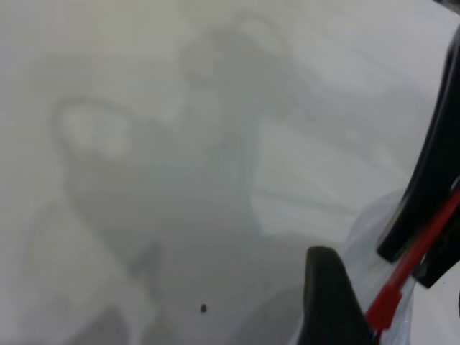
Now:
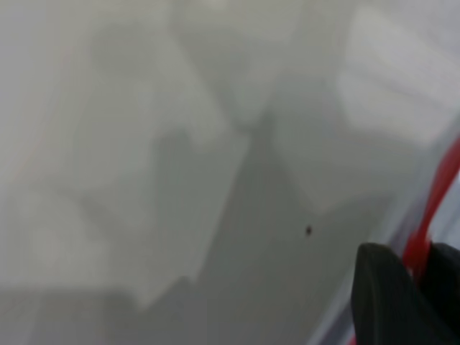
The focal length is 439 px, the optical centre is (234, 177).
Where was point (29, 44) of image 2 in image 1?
out of view
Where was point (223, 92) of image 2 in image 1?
[113, 170]
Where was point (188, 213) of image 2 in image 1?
[65, 305]
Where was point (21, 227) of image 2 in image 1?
out of view
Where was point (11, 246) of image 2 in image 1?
out of view
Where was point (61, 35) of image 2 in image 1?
out of view
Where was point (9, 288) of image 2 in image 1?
out of view
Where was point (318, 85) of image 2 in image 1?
[214, 158]
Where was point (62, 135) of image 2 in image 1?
out of view
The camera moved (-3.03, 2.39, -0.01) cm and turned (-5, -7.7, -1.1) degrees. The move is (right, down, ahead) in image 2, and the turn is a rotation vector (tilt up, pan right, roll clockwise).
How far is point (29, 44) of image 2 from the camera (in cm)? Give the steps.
In image 1: out of view, so can't triangulate
Depth by eye ≈ 22.9 cm
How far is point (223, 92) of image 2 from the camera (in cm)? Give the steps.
In image 1: (113, 170)
Lens distortion: small
Without the rotation = (113, 170) rotated by (5, 7.7, 1.1) degrees = (175, 130)
Disparity in x = 175 − 223 = -48 px
Pixels from centre = 175 − 234 = -59 px
Depth = (focal length × move right − pixels from centre × move ahead) / disparity = (439 × (-3.03) − (-59) × (-0.01)) / (-48) = (-1330.17 − 0.59) / (-48) = -1330.76 / (-48) = 27.7 cm
